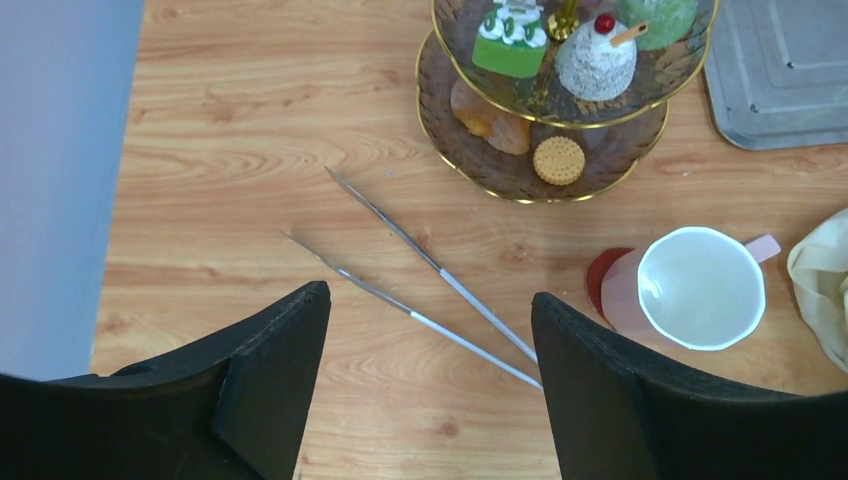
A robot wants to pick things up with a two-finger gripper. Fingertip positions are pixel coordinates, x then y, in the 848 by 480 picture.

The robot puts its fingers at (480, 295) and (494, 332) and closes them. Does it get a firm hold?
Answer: No

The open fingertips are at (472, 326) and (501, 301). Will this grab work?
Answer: Yes

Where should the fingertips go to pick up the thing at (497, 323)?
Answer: [[464, 314], [485, 291]]

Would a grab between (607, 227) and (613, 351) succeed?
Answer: No

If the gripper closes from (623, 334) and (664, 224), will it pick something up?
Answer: Yes

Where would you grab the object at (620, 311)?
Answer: [[651, 237], [682, 353]]

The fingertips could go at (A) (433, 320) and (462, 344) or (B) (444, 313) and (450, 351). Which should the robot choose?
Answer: B

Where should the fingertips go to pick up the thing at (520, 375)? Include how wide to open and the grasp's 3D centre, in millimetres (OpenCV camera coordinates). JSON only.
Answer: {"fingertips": [[441, 347], [456, 320]], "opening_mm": 27, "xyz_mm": [16, 81, 394]}

